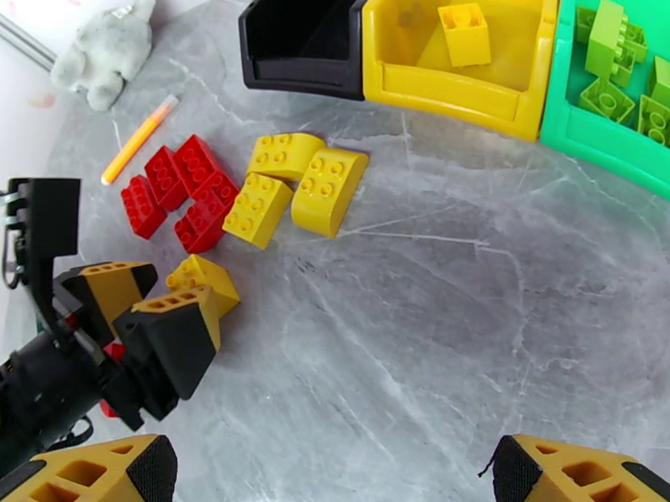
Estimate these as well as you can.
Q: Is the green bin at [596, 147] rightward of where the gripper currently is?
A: Yes.
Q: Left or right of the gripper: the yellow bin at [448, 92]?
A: Right.
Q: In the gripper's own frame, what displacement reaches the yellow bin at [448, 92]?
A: Right: 7.0 cm, then up: 8.5 cm, then forward: 17.7 cm.
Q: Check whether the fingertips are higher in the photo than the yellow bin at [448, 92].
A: No.
